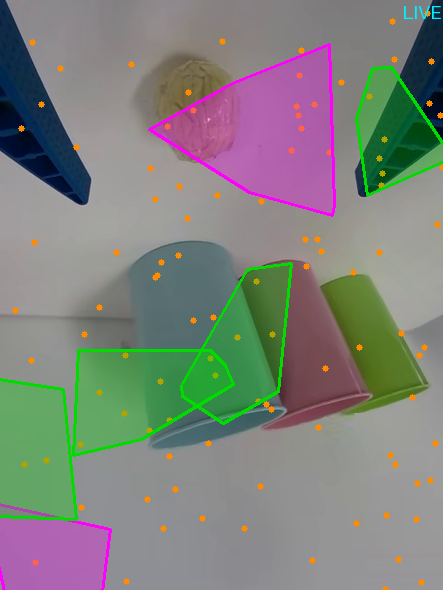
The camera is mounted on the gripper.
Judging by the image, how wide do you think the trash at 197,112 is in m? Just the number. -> 0.059
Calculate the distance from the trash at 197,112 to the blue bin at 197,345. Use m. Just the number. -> 0.229
